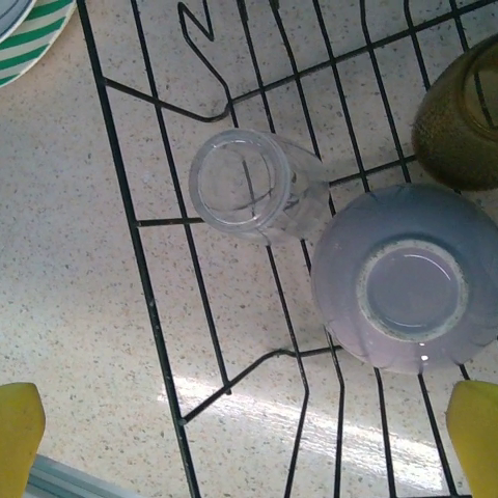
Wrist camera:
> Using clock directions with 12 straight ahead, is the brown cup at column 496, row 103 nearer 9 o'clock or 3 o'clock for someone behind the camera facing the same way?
3 o'clock.
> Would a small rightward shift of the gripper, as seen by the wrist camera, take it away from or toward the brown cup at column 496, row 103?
Toward.
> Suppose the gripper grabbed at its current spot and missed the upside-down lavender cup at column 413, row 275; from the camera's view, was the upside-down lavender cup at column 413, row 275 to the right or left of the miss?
Right.
